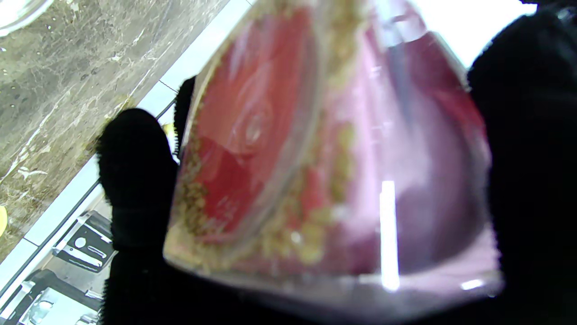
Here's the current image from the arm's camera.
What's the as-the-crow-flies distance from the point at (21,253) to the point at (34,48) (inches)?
around 20 in

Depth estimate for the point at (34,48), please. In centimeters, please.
around 23 cm

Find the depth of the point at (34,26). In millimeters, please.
around 214 mm

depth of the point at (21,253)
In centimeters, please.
around 50 cm

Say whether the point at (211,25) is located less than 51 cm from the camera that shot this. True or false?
false

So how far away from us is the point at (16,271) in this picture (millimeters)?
around 487 mm

